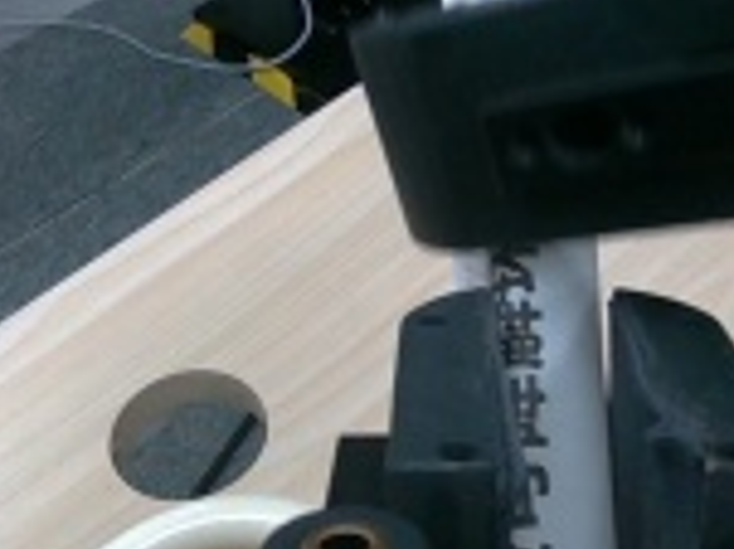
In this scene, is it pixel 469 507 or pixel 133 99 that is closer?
pixel 469 507

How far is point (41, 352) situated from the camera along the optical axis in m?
0.37

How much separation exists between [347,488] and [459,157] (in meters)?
0.03

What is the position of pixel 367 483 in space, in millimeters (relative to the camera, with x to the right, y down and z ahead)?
(0, 17, 86)

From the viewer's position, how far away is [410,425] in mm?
81

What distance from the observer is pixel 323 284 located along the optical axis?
0.39 meters

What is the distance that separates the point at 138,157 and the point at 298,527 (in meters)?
1.43

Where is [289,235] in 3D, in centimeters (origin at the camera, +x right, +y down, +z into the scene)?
(-2.8, -1.4, 40.4)

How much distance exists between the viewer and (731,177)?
0.09m

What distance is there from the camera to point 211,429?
1.196 ft

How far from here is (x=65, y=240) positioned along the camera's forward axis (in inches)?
53.76

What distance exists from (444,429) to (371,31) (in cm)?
4.1

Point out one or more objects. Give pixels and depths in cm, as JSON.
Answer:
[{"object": "long white paper-wrapped stick", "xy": [541, 459], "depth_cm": 9.4}]

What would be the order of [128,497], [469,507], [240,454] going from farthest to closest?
[240,454] → [128,497] → [469,507]

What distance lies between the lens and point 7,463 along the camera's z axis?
34.2 cm

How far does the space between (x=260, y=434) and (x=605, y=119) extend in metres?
0.28

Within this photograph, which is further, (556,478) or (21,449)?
(21,449)

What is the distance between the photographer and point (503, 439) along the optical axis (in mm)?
79
